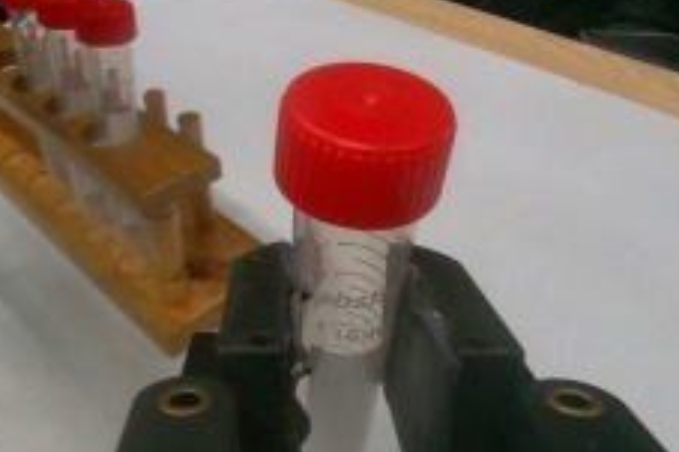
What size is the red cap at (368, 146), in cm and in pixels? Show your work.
Real span ≈ 1.7 cm
Edges: (279, 134), (448, 158)
Span in pixels = √((448 - 279)² + (158 - 134)²) = 171 px
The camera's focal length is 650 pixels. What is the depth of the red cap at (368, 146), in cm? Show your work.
Depth = focal length · real span / span in pixels = 650 · 1.7 / 171 = 6.5 cm
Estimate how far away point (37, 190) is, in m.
0.342
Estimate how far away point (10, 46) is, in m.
0.306
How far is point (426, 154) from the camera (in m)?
0.061
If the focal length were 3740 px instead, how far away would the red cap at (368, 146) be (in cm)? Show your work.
Depth = focal length · real span / span in pixels = 3740 · 1.7 / 171 = 37.2 cm
